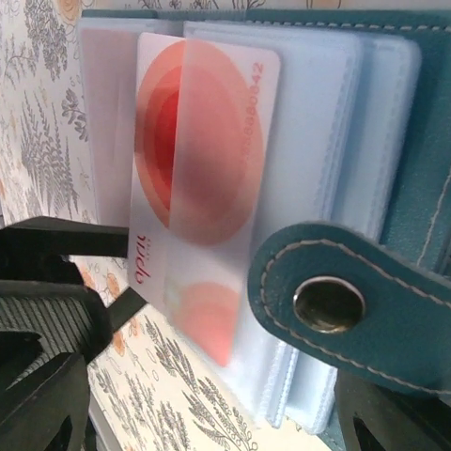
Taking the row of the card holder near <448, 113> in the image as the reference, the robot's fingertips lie below it.
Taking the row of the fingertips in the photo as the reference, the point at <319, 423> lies below it.
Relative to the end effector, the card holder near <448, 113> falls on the right.
